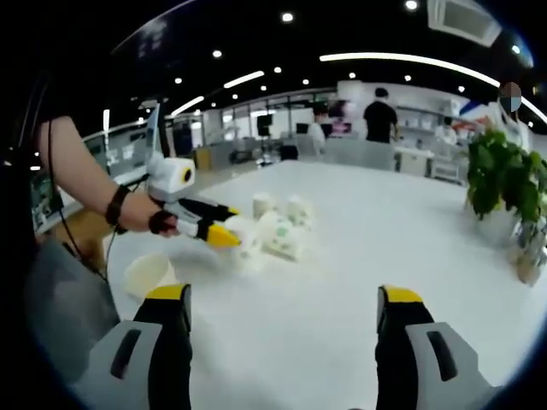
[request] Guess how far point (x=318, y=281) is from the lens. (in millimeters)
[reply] The depth is 260 mm.
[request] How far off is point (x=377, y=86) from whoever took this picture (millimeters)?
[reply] 3545 mm, roughly.
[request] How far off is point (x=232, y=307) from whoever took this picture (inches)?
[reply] It's roughly 8.6 in from the lens.
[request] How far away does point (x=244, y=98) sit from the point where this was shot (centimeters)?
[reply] Around 505.0 cm.
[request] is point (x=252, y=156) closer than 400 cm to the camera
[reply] No.
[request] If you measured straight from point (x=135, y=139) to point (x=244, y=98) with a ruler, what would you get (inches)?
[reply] ~152.3 in
